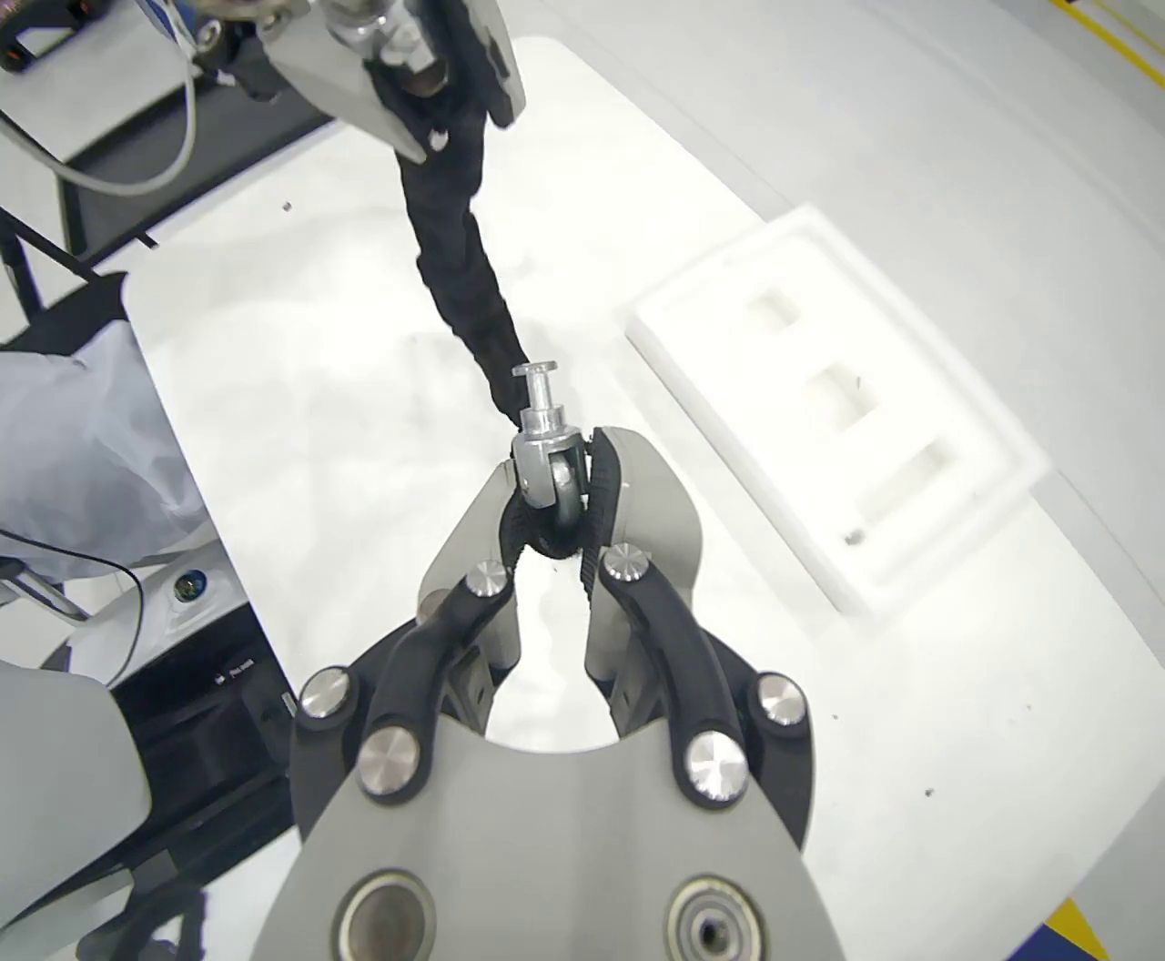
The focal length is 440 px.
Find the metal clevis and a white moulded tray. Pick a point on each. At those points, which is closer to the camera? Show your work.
Metal clevis: at (547, 456), depth ~ 11.3 cm
White moulded tray: at (710, 290), depth ~ 38.6 cm
Comparison: 11.3 < 38.6
Closer to the camera: metal clevis
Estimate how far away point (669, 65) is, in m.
1.338
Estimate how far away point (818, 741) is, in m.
0.318
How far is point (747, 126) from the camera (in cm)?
126.0
